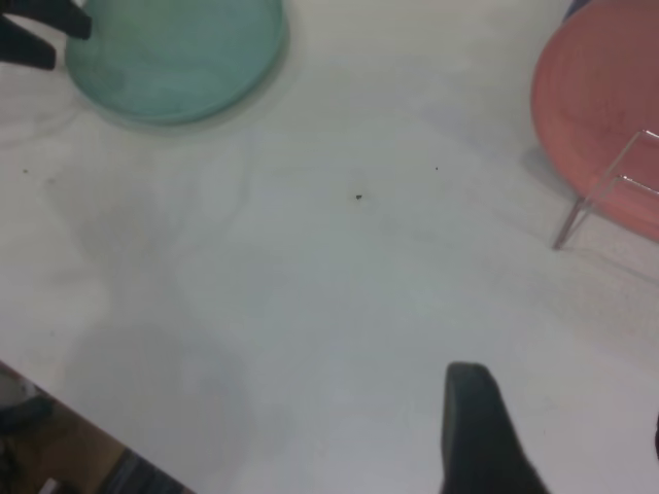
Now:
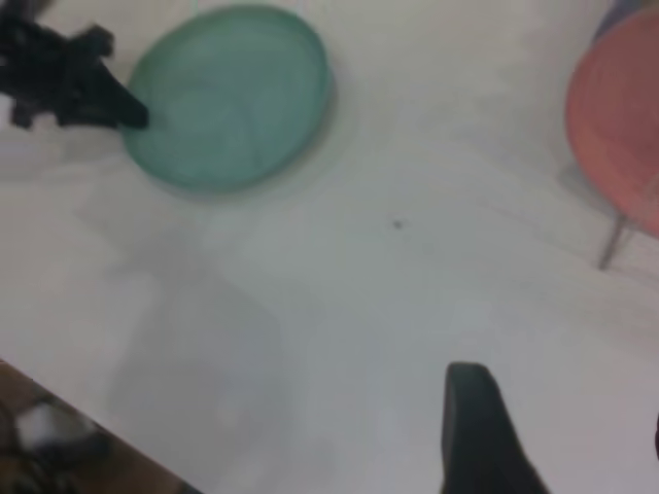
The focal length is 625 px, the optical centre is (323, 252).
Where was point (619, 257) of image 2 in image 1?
[575, 240]
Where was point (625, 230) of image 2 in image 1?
[581, 212]
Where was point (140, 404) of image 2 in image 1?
[88, 372]
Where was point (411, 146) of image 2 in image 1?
[377, 120]
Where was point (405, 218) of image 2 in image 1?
[367, 193]
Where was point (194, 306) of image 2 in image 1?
[148, 273]
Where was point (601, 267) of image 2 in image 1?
[556, 247]
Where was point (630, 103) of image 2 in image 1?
[595, 87]
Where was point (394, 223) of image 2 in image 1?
[357, 198]
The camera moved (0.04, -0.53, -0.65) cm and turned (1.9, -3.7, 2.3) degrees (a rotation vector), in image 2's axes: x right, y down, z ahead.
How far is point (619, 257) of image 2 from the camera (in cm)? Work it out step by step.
In image 1: (575, 240)
Lens distortion: small
With the camera's turn undone = (575, 240) rotated by (-1.9, 3.7, -2.3) degrees = (623, 249)
Shift in y = 249 - 257 = -8 px, too small to triangulate
Depth ~ 45.0 cm
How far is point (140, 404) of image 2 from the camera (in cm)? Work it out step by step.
In image 1: (88, 372)
Lens distortion: small
With the camera's turn undone = (88, 372) rotated by (-1.9, 3.7, -2.3) degrees = (137, 399)
Shift in y = 399 - 404 = -5 px, too small to triangulate
Depth ~ 47.9 cm
